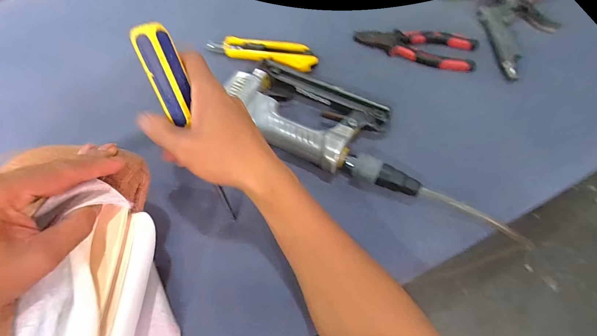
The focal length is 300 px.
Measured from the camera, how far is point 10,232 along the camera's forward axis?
178 mm

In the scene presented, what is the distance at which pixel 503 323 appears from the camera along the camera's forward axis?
85.0 cm

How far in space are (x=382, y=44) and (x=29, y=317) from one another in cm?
44.1

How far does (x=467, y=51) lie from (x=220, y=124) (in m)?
0.339

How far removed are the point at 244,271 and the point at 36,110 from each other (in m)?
0.382

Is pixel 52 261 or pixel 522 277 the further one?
pixel 522 277

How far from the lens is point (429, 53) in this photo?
38.2cm

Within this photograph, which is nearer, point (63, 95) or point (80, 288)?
point (80, 288)

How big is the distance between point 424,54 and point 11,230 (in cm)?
43.5

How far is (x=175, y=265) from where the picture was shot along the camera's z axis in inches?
12.34

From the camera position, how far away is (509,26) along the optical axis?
39.0 centimetres

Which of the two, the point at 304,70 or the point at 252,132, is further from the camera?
the point at 304,70

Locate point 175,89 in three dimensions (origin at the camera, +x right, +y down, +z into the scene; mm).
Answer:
(-102, -65, 245)

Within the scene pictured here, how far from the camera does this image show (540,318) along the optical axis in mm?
926

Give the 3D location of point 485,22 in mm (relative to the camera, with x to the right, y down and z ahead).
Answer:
(248, -193, 391)

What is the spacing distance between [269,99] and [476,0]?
12.56 inches

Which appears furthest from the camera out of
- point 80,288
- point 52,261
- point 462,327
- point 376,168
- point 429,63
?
point 462,327

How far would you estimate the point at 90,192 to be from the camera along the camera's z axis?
233 millimetres

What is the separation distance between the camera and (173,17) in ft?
1.643

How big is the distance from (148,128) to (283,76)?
7.34 inches

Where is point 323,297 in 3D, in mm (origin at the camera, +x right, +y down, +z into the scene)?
(20, 104, 238)

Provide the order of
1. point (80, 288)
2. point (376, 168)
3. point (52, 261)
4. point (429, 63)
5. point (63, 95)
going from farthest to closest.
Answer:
point (63, 95)
point (429, 63)
point (376, 168)
point (80, 288)
point (52, 261)

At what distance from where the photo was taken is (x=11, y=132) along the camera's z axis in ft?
1.327
